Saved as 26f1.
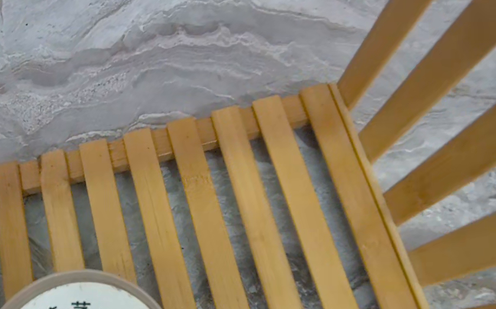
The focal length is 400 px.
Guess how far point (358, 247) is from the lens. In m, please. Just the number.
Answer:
0.259
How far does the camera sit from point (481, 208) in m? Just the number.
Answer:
0.312
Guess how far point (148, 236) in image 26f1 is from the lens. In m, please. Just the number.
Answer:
0.236
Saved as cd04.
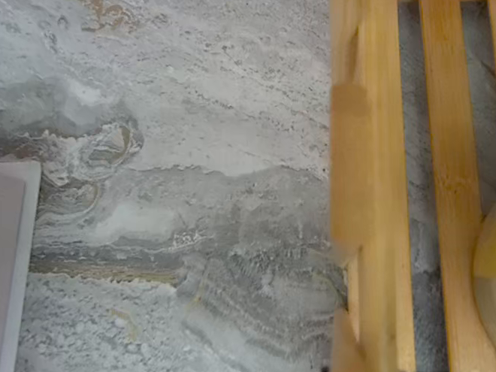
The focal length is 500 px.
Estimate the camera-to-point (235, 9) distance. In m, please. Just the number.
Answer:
0.252
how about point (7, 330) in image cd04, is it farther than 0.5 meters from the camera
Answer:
No.
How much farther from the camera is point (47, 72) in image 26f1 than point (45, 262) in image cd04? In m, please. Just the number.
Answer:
0.047
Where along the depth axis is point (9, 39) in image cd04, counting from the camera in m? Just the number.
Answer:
0.271
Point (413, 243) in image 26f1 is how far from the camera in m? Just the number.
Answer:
0.291
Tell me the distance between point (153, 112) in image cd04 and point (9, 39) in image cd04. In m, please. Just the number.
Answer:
0.081
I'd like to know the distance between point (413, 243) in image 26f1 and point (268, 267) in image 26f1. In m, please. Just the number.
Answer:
0.105
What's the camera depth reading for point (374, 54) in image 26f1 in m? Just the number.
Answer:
0.260
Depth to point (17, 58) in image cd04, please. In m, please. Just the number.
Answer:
0.269
